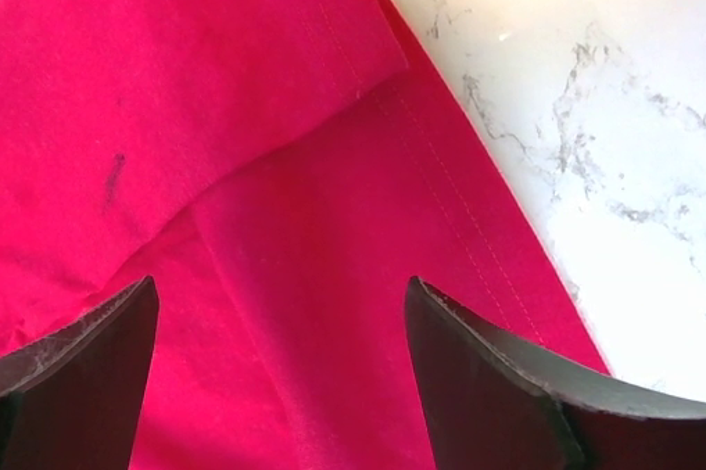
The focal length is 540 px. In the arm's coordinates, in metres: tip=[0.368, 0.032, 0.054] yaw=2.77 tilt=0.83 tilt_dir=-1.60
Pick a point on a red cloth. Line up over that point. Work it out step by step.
Red cloth: at (197, 106)
Spot straight below the gripper: (313, 273)
Error right in the picture ≈ -0.036 m
Error up in the picture ≈ 0.055 m
Picture right, in the arm's axes = (cos(yaw), sin(yaw)) = (cos(2.77), sin(2.77)) = (-0.932, 0.363)
Picture up, in the arm's axes = (-sin(yaw), cos(yaw)) = (-0.363, -0.932)
Move = error right × picture right + error up × picture up = -0.036 × (-0.932, 0.363) + 0.055 × (-0.363, -0.932) = (0.014, -0.064) m
Target = tip + move = (0.368, 0.032) + (0.014, -0.064) = (0.382, -0.032) m
Length of the move = √(0.014² + (-0.064)²) = 0.066 m
Lined up to begin with (within 0.02 m)? 0.066 ≥ 0.02, so no
